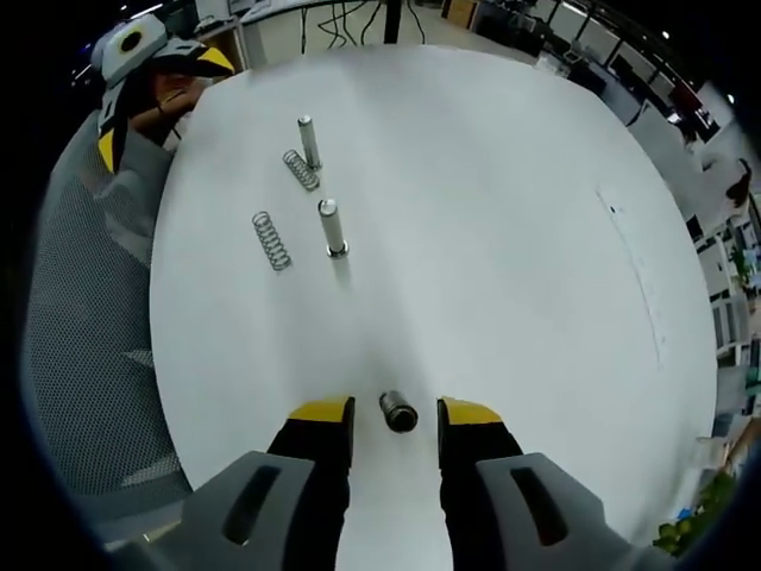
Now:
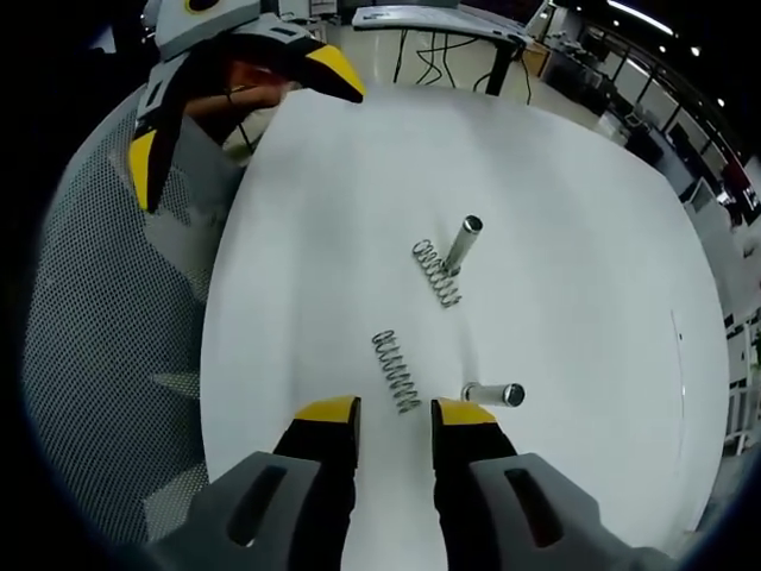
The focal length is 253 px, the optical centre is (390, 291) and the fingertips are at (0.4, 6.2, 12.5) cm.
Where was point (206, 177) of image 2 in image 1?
[148, 175]
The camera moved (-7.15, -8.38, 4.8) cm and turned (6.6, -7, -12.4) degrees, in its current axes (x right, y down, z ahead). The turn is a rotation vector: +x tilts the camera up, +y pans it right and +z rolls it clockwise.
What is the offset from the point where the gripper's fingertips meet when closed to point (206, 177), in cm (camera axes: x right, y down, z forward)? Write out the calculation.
Match in image 1: (148, 175)
Lens distortion: too large to triangulate
Estimated depth ≈ 18.8 cm
Right of the camera ≈ -18.9 cm
Down from the camera ≈ -11.6 cm
From the fingertips = (right, down, depth) - fingertips = (-18.9, -11.6, 18.8) - (0.4, 6.2, 12.5) = (-19.3, -17.8, 6.3) cm
Would closing now pinch that exact spot? no
